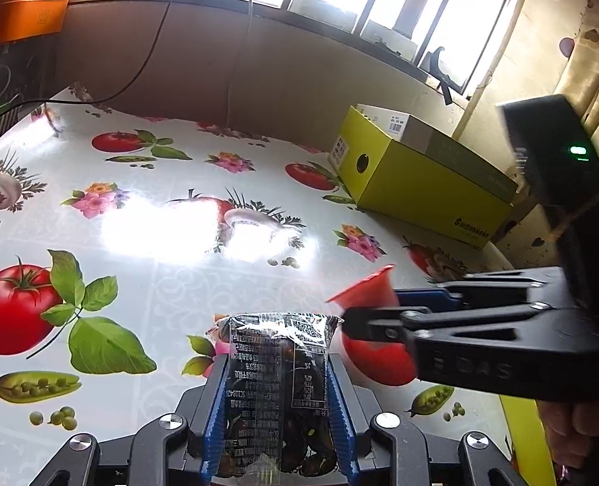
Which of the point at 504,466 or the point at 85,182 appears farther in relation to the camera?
the point at 85,182

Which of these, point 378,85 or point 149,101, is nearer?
point 149,101

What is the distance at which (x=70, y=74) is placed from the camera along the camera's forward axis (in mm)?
389

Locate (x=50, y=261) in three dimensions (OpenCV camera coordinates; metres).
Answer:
(-0.160, 0.006, 0.151)

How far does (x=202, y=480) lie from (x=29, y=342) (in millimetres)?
129

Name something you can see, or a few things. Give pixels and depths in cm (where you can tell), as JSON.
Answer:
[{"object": "jelly cup", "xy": [370, 292], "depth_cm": 16.7}, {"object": "clear snack packet", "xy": [277, 390]}, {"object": "yellow-green box", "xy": [422, 180], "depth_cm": 36.0}]

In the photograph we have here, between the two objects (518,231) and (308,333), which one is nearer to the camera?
(308,333)

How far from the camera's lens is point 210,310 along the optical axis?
17.4 centimetres

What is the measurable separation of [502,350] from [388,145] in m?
0.291

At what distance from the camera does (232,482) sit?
8.1 centimetres

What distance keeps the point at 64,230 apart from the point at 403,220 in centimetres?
38.2

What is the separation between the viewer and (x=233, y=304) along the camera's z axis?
18.5cm

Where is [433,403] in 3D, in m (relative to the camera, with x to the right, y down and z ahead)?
(0.096, 0.107, 0.178)

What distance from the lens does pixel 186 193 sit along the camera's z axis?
265 mm

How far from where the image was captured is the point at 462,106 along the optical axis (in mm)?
543

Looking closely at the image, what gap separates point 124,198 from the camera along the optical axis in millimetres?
227

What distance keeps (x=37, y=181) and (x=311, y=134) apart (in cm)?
48.1

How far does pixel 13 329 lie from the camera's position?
0.107 meters
